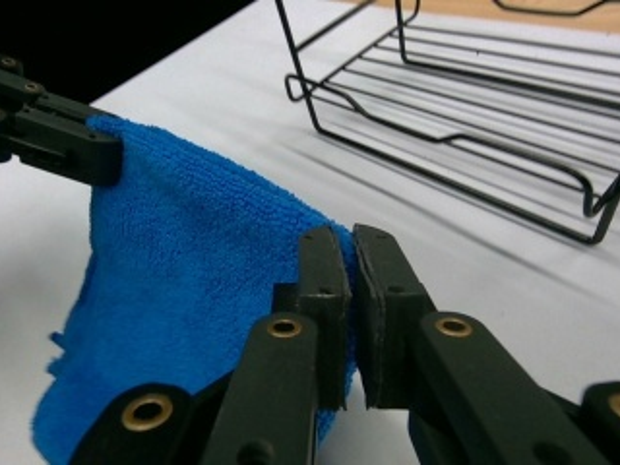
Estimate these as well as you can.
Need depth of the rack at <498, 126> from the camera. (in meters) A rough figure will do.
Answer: ~0.27 m
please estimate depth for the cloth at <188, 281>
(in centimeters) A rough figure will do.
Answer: ~17 cm
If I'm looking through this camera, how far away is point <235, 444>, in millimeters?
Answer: ~47 mm
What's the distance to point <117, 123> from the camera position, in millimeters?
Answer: ~174 mm
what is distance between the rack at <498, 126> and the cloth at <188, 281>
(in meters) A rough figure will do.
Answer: ~0.22 m
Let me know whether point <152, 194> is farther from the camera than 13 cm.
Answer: yes
